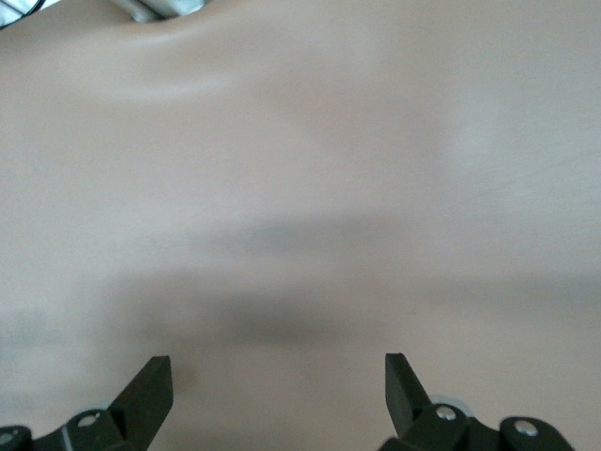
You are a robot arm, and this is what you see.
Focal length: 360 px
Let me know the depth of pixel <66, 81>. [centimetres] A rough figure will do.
40 centimetres.
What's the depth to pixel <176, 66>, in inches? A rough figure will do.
14 inches.
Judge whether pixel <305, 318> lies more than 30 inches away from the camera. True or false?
False.
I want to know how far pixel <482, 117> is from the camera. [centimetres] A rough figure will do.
28 centimetres.
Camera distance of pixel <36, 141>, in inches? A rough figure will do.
16 inches.
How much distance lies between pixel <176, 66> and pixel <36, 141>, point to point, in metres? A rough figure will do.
0.20 metres.
